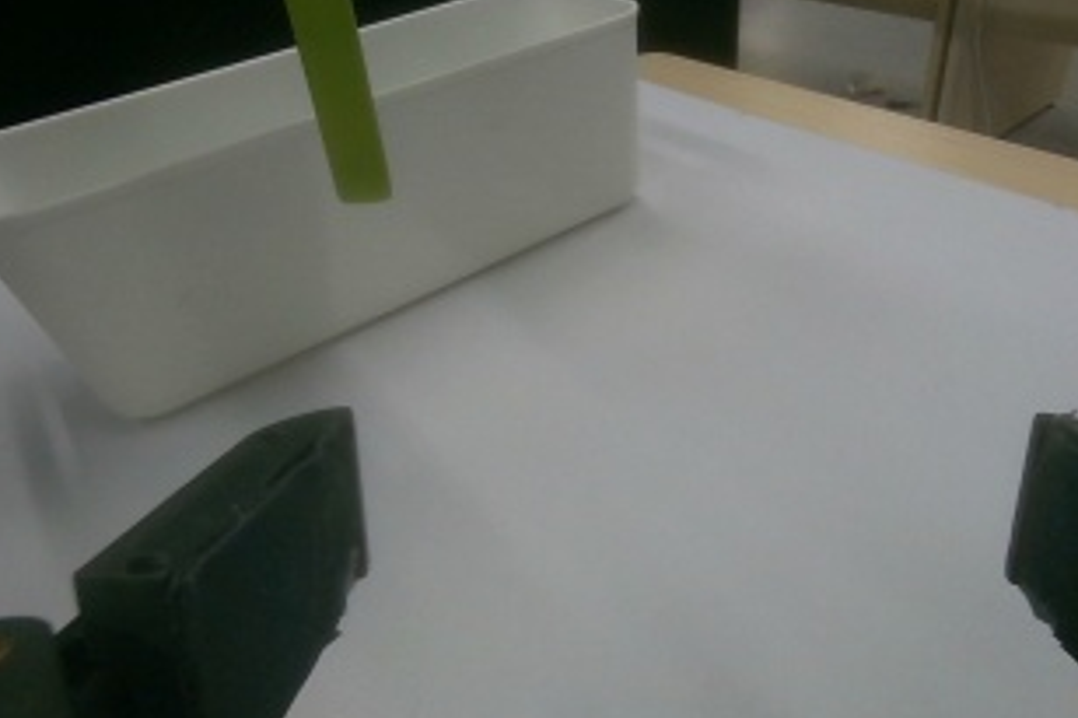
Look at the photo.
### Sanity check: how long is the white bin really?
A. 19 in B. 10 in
B

